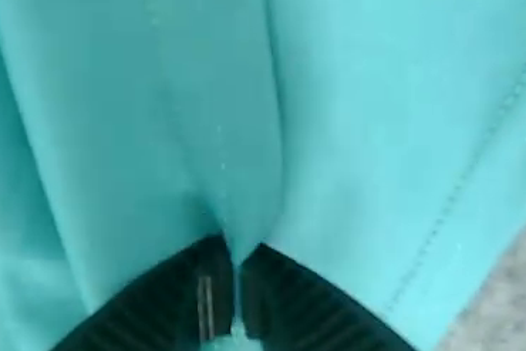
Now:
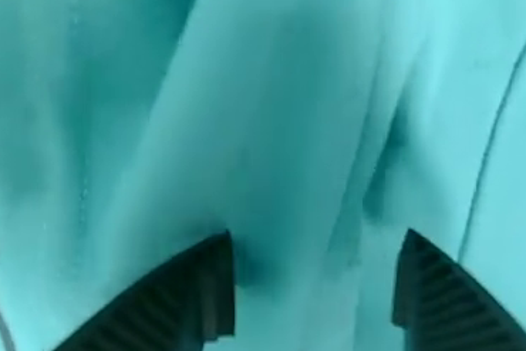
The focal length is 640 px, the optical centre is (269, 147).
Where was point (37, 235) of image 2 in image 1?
out of view
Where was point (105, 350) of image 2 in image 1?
on the gripper
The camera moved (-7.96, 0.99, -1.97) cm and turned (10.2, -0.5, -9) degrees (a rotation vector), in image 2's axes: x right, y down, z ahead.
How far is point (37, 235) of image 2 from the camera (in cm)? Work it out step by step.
In image 1: out of view, so can't triangulate
Estimated depth ≈ 13.3 cm
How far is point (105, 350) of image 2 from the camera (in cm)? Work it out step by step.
In image 1: it moves with the camera, so can't triangulate
Estimated depth ≈ 9.7 cm
